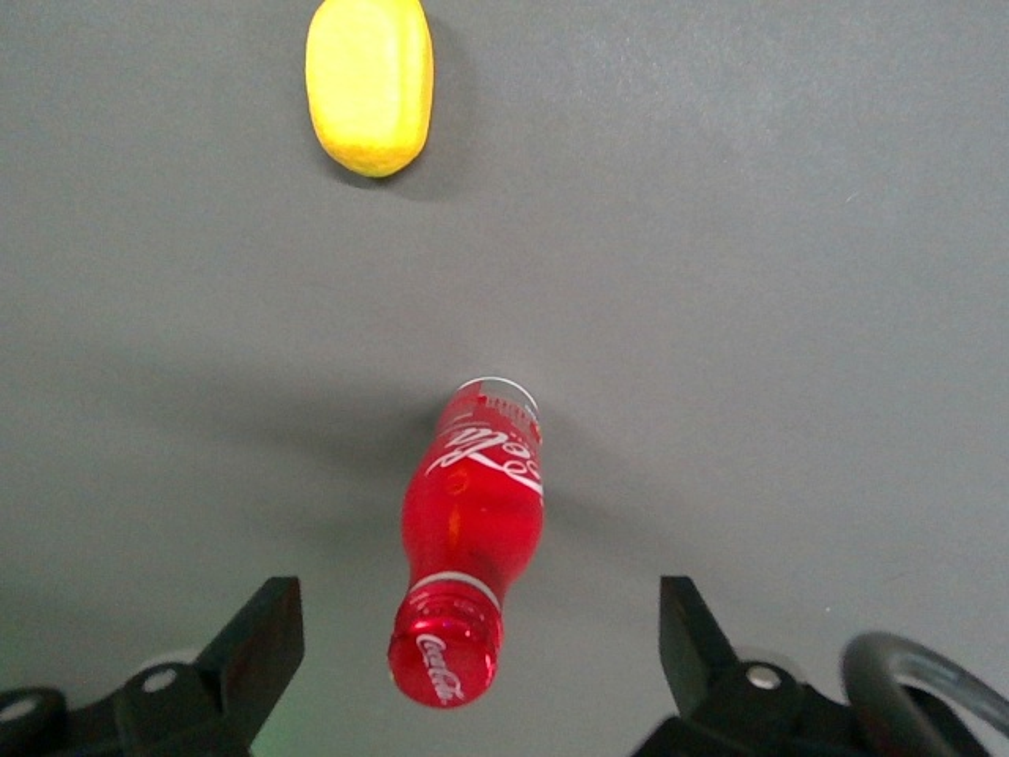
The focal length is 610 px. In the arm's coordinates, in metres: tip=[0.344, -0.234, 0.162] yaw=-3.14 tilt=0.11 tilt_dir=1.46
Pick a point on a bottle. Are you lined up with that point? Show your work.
Bottle: at (475, 492)
Spot straight below the gripper: (473, 588)
Offset right in the image ≈ -0.002 m
Offset up in the image ≈ 0.011 m
Image right, in the arm's axes = (cos(yaw), sin(yaw)) = (cos(-3.14), sin(-3.14)) = (-1.000, -0.002)
Image up, in the arm's axes = (-sin(yaw), cos(yaw)) = (0.002, -1.000)
Move = offset right × image right + offset up × image up = -0.002 × (-1.000, -0.002) + 0.011 × (0.002, -1.000) = (0.002, -0.011) m
Goal = tip + move = (0.344, -0.234) + (0.002, -0.011) = (0.346, -0.245) m
Distance to move = √(0.002² + (-0.011)²) = 0.011 m
Lined up (within 0.02 m)? 0.011 < 0.02, so yes
